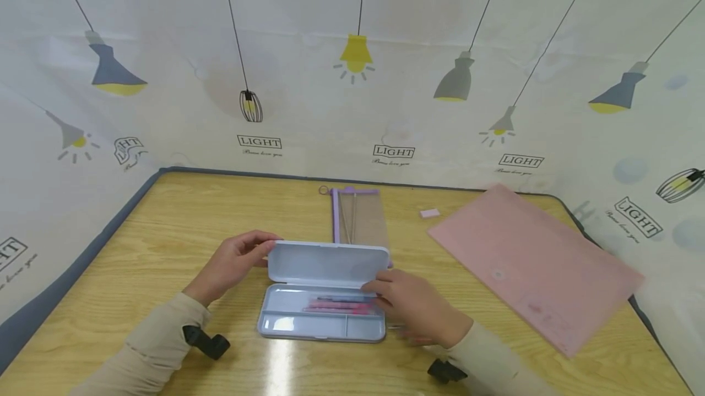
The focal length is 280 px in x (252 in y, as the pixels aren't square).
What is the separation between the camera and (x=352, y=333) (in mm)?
431

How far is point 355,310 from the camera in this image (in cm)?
45.7

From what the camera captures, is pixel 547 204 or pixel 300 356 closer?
pixel 300 356

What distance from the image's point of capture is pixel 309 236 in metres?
0.563

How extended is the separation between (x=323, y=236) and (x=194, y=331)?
0.276 metres

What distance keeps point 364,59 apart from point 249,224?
0.414m

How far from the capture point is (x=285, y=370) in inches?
15.69

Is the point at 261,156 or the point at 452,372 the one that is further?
the point at 261,156

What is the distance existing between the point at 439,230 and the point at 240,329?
426mm

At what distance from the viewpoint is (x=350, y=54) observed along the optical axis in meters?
0.455

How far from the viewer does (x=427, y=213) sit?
0.628 m

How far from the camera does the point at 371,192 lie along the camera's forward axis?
671mm

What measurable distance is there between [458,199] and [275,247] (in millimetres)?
441

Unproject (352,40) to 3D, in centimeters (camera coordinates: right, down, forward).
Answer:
(0.1, -27.7, 43.7)

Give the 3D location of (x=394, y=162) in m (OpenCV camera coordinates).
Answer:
(0.097, -0.091, 0.636)

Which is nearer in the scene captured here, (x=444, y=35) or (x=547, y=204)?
(x=444, y=35)

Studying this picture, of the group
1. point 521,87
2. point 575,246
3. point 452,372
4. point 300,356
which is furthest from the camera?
point 575,246

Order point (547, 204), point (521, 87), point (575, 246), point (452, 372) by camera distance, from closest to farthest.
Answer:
point (452, 372) → point (521, 87) → point (575, 246) → point (547, 204)

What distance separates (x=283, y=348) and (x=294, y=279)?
0.375 feet

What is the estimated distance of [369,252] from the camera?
17.98 inches

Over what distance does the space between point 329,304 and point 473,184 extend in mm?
464

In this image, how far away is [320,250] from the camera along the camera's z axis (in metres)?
0.451

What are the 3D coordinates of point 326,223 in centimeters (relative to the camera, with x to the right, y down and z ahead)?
(-5.5, 6.0, 59.0)
